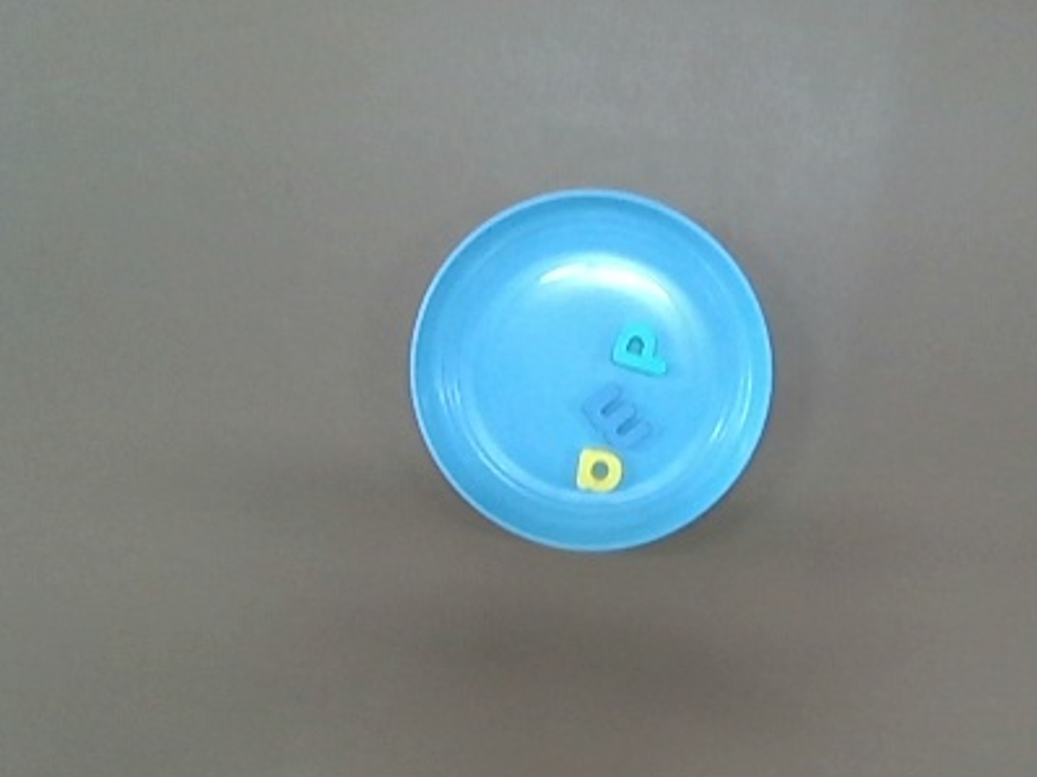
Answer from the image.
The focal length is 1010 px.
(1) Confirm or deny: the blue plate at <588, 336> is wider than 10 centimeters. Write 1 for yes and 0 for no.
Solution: 1
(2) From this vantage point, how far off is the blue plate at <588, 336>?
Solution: 0.563 meters
